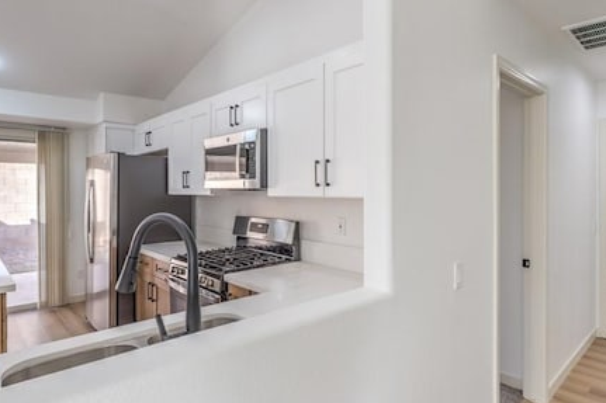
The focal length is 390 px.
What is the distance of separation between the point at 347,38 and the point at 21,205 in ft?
14.6

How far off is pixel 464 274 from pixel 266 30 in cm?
253

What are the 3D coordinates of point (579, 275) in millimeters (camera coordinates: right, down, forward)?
(2315, 621, 3297)

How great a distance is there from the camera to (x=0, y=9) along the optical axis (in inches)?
118

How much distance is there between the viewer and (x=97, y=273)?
12.8 feet

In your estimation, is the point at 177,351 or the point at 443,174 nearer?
the point at 177,351

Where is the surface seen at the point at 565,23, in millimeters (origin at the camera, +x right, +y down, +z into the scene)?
(1647, -1122, 2455)

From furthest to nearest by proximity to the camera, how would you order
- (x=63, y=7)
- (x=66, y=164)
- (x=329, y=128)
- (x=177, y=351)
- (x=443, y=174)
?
(x=66, y=164) > (x=63, y=7) > (x=329, y=128) > (x=443, y=174) > (x=177, y=351)

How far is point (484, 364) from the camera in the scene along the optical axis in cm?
197

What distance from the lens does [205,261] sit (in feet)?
8.83

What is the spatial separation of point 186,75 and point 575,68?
367 cm

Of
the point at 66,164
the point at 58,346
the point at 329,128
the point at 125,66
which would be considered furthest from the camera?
the point at 66,164

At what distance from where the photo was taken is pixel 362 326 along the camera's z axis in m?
1.30

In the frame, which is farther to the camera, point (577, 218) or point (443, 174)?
point (577, 218)

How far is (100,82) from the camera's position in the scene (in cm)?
414

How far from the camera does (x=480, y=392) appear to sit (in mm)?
1930

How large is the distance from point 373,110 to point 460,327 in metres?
1.07

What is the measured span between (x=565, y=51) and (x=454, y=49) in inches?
71.1

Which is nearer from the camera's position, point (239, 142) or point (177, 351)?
point (177, 351)

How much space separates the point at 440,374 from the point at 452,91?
1220 millimetres

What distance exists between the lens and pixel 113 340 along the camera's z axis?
1277mm

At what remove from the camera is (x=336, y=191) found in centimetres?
217

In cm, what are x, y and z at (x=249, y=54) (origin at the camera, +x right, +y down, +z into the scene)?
(-48, -131, 344)
